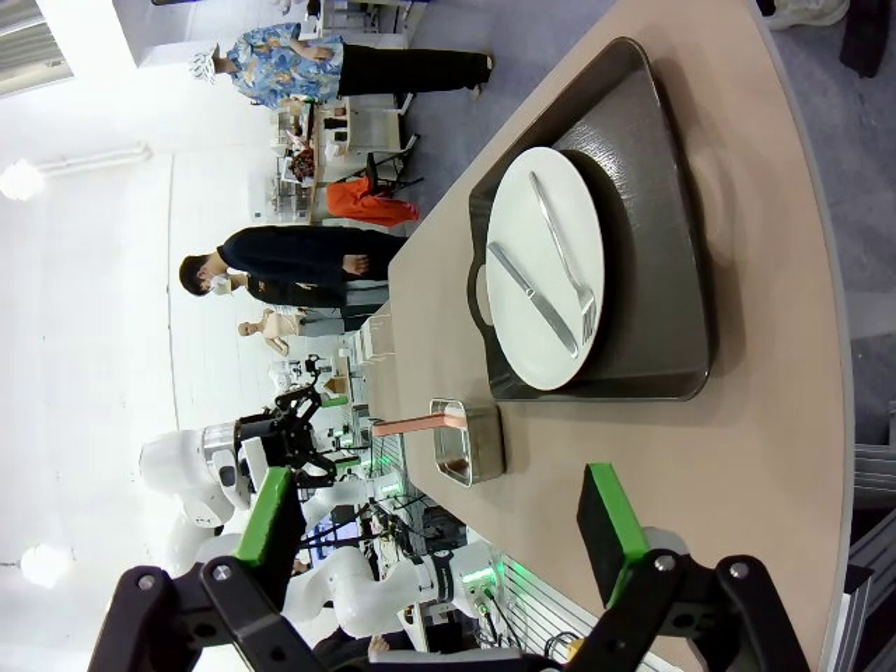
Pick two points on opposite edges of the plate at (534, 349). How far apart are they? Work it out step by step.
Physical size ~ 25.6 cm
Edge pixels: (545, 147), (545, 389)
Size in pixels = 389 - 147 = 242 px
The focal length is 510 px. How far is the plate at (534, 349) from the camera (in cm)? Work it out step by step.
Distance = focal length * physical size / size in pixels = 510 * 25.6 / 242 = 54.0 cm
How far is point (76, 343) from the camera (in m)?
3.581
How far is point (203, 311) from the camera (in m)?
4.099
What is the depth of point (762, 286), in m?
0.288
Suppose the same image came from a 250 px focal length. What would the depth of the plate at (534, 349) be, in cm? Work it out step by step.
Distance = focal length * physical size / size in pixels = 250 * 25.6 / 242 = 26.4 cm
